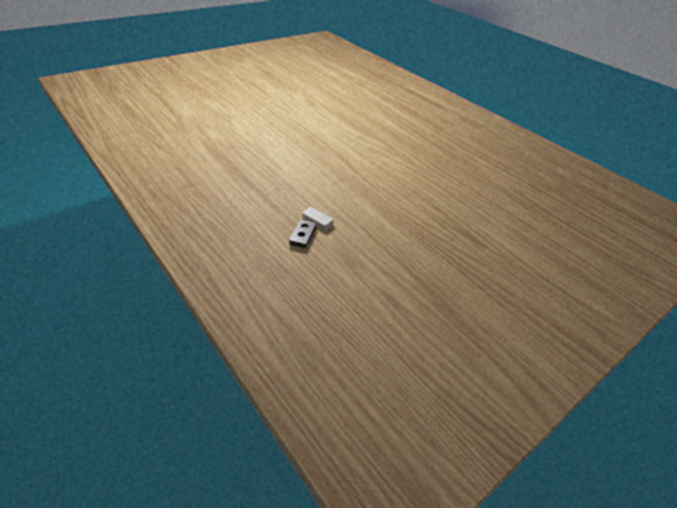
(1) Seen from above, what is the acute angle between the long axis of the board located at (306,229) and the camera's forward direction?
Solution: Roughly 12°.
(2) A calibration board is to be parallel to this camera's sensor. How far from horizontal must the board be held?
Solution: Roughly 47°.
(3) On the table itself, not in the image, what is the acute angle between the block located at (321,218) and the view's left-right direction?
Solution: Roughly 38°.
